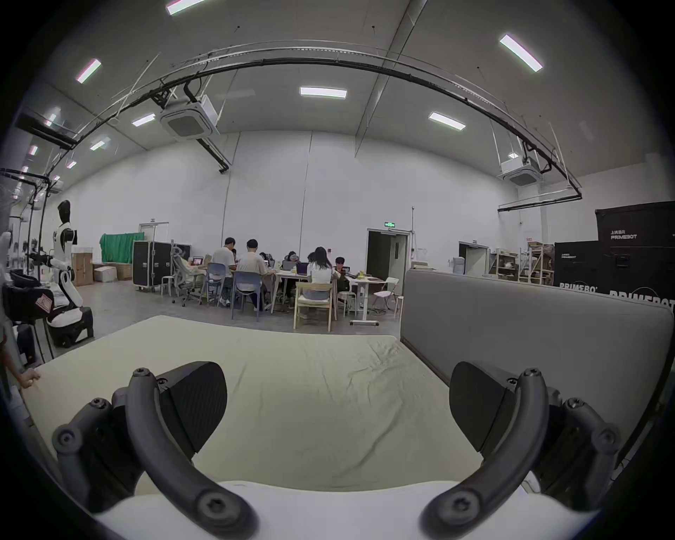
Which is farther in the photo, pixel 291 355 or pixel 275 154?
pixel 275 154

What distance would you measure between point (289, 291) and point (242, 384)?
4.067 metres

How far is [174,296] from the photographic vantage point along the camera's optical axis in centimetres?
368.2

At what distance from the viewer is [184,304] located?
10.693 feet

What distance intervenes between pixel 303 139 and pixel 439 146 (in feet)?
16.188

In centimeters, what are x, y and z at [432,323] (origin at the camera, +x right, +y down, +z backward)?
(50.0, 28.0, -95.3)

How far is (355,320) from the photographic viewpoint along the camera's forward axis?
3318 mm

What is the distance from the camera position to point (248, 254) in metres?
3.105

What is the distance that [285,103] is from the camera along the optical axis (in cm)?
432.6

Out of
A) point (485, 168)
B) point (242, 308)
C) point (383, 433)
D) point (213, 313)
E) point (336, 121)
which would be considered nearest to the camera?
point (383, 433)

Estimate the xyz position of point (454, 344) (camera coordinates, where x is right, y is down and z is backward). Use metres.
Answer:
(0.518, 0.329, -0.751)

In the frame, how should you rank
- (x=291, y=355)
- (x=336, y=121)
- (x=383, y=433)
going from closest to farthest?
(x=383, y=433)
(x=291, y=355)
(x=336, y=121)

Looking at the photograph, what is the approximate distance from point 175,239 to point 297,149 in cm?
520.7

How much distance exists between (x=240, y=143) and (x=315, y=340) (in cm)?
724.3

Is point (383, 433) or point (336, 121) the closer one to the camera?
point (383, 433)

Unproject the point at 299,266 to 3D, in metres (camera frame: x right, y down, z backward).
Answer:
(-0.705, -0.075, -3.704)

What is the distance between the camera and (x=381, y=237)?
23.225 feet

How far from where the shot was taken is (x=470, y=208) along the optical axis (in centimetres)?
673.9

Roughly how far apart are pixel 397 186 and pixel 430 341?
21.154ft

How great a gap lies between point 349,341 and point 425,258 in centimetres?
609.3

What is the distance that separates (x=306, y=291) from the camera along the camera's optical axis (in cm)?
300.9

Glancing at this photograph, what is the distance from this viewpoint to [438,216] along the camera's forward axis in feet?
21.489

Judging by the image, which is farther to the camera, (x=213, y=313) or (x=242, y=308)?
(x=242, y=308)
